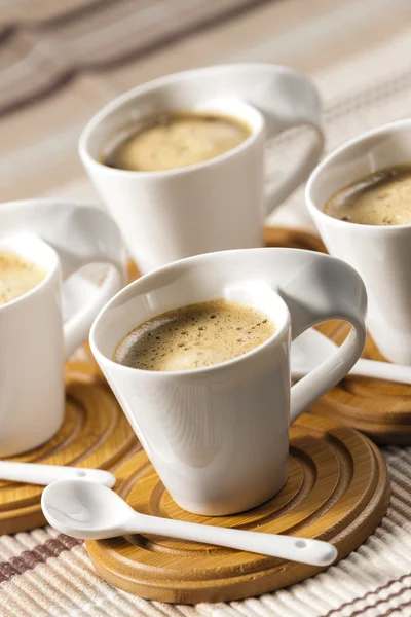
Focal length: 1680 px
Question: What would the spoon handle near x=245, y=541 measure tip to tip?
Answer: 7.5 centimetres

Question: How long is the round wooden coaster near x=300, y=509, measured along its longest visible side?
Answer: 11.6 centimetres

Question: Measure longest side of the cup rim near x=184, y=372.
Answer: 7.4 centimetres

Question: What's larger, the white ceramic spoon near x=123, y=519 or the cup handle near x=318, y=309?
Answer: the white ceramic spoon

Question: Find the true width of the white coffee cup near x=238, y=393.
Answer: 10.3 centimetres

Question: What's the z-distance of the round wooden coaster near x=300, y=509 from the camera?
Answer: 65.0 centimetres

Question: Determine whether the cup handle near x=318, y=309 is narrower than 1 centimetre.
Answer: nope

Question: Using depth, how far is the white coffee cup near x=238, y=393 from the white ceramic spoon near x=123, y=519?
Answer: 7.3 centimetres

